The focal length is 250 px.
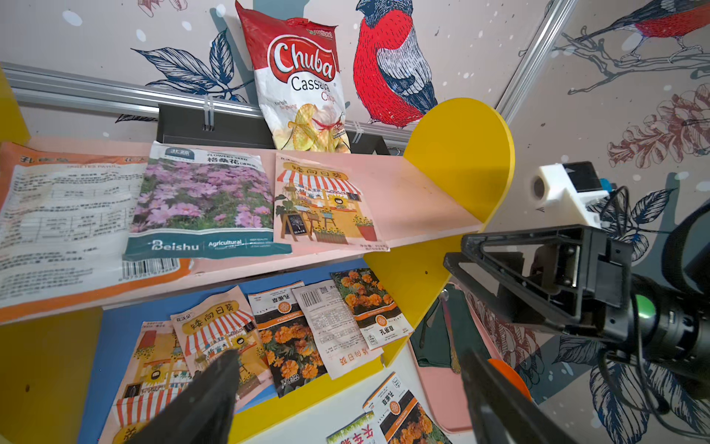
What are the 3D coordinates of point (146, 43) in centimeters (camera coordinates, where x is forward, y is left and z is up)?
(36.7, 30.1, 23.9)

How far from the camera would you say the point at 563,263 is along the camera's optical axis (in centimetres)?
17.6

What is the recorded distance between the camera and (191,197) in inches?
8.52

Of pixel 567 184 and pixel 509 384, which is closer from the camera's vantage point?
pixel 509 384

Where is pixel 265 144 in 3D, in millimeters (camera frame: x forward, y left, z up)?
(460, 157, 125)

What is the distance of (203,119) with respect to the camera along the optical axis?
39.6 centimetres

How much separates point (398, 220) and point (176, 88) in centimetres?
41.5

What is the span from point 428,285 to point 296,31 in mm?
453

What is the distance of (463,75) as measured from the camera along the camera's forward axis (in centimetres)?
62.2

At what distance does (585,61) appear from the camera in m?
0.561

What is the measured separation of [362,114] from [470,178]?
0.312 meters

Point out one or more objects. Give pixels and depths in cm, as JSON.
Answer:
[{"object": "blue board", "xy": [112, 365], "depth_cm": 33.6}]

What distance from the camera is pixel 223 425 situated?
0.083 metres

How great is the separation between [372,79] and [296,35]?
0.211 metres

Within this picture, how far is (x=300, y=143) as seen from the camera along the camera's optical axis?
0.414 m

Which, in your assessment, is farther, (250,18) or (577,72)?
(577,72)

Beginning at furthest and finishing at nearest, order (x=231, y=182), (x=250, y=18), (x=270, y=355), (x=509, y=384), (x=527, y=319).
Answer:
1. (x=270, y=355)
2. (x=250, y=18)
3. (x=231, y=182)
4. (x=527, y=319)
5. (x=509, y=384)

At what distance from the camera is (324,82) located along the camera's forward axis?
0.426 metres
